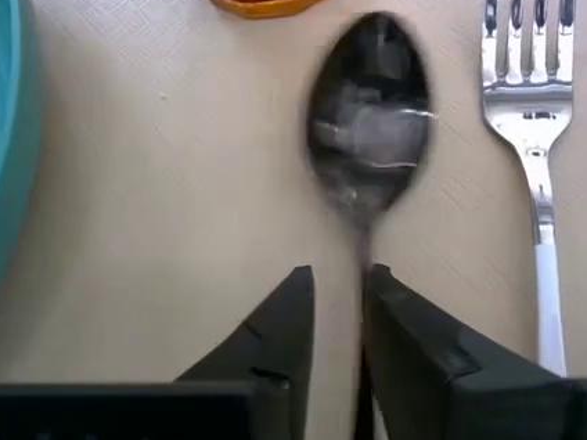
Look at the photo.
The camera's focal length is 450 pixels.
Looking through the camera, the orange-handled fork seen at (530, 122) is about 12.6 centimeters away.
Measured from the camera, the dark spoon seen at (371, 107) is 12.5 centimeters away.
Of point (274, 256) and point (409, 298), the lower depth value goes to point (409, 298).
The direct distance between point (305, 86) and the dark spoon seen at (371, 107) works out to 3.1 centimeters.
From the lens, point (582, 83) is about 12.7 centimeters away.
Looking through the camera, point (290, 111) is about 14.5 centimeters away.
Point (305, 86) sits 14.6 centimeters from the camera.
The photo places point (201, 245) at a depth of 14.1 centimeters.
